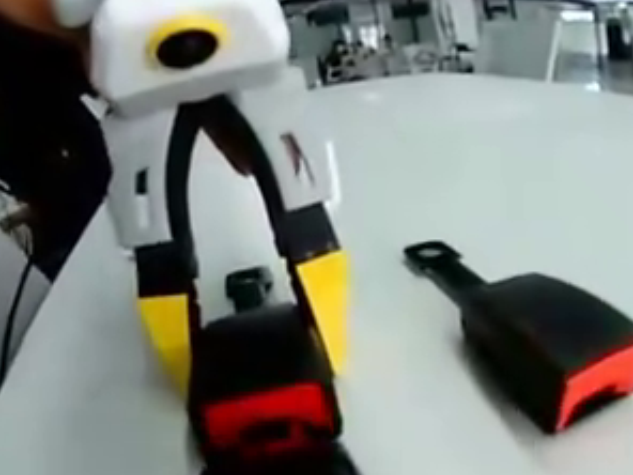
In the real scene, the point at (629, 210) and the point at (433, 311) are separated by 22 cm, point to point.
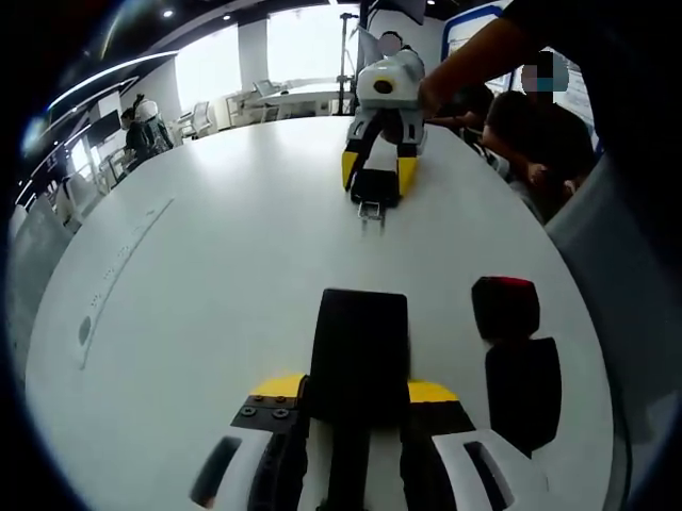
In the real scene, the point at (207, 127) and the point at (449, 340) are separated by 413 cm, point to point.
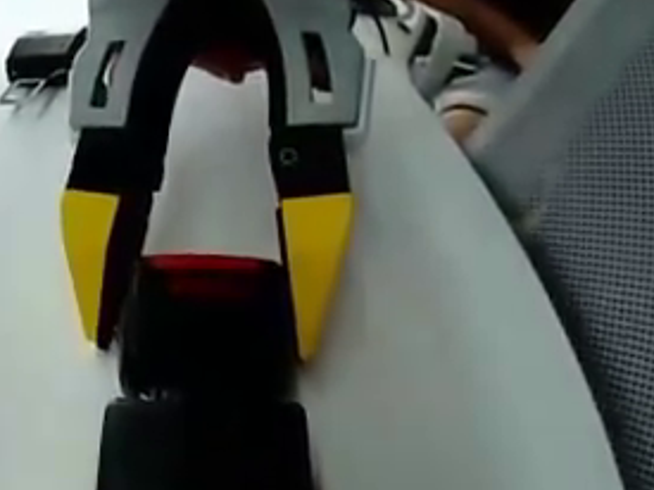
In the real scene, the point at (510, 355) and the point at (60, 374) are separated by 16 cm, point to point.
